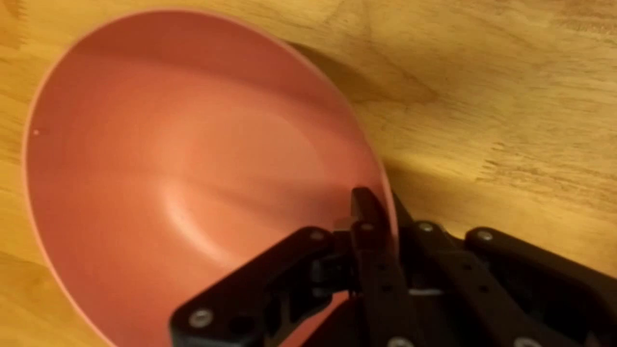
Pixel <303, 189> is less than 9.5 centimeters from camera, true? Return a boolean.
false
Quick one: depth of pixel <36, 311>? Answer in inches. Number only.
11.0
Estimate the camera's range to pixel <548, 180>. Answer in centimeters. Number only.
17.4
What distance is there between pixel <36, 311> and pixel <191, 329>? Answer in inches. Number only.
11.2
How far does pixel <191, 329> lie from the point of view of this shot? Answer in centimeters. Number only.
8.0
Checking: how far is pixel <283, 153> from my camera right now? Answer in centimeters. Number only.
19.2
